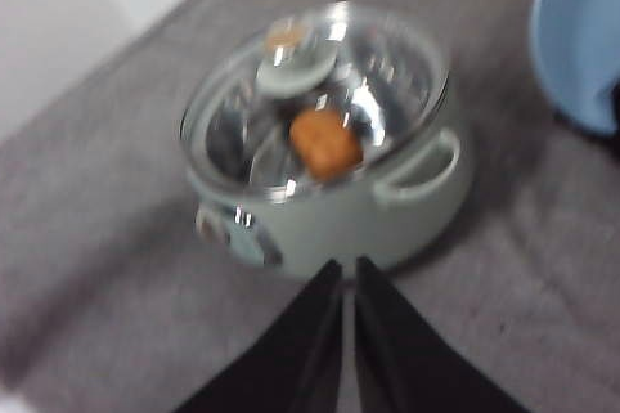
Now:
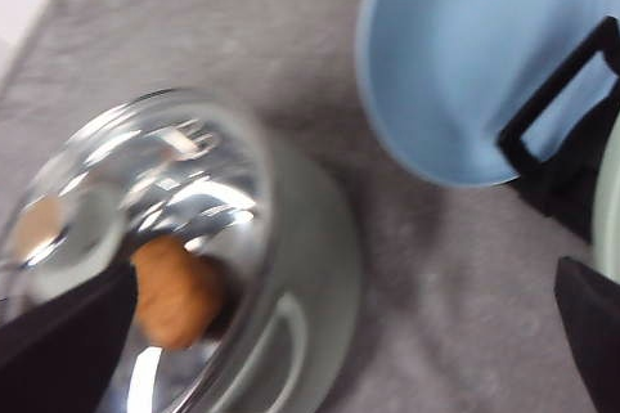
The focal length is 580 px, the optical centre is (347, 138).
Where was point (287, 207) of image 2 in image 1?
[456, 82]
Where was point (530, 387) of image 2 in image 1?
[598, 270]
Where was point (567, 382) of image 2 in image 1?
out of view
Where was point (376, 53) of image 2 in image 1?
out of view
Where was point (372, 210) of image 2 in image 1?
[482, 147]
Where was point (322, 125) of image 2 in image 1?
hidden
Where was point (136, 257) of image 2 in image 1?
[307, 112]
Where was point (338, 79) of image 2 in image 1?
[467, 62]
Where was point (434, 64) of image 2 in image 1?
[579, 26]
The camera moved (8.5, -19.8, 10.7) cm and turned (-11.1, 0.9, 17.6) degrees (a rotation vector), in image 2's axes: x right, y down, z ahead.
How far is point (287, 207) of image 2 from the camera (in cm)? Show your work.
Match in image 1: (456, 82)
Lens distortion: small
Without the rotation = (456, 82) rotated by (11.1, -0.9, -17.6) degrees = (411, -64)
Parallax in y = -64 - 207 = -271 px
Pixels from centre = -64 - 138 = -202 px
Depth = (focal length * move down - pixels from centre * move ahead) / parallax = (580 * (-19.8) - (-202) * 10.7) / (-271) = (-11484 - (-2161.4)) / (-271) = -9322.6 / (-271) = 34.4 cm
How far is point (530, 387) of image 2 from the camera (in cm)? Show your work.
Match in image 1: (598, 270)
Lens distortion: small
Without the rotation = (598, 270) rotated by (11.1, -0.9, -17.6) degrees = (595, 78)
Parallax in y = 78 - 387 = -309 px
Pixels from centre = 78 - 138 = -60 px
Depth = (focal length * move down - pixels from centre * move ahead) / parallax = (580 * (-19.8) - (-60) * 10.7) / (-309) = (-11484 - (-642)) / (-309) = -10842 / (-309) = 35.1 cm
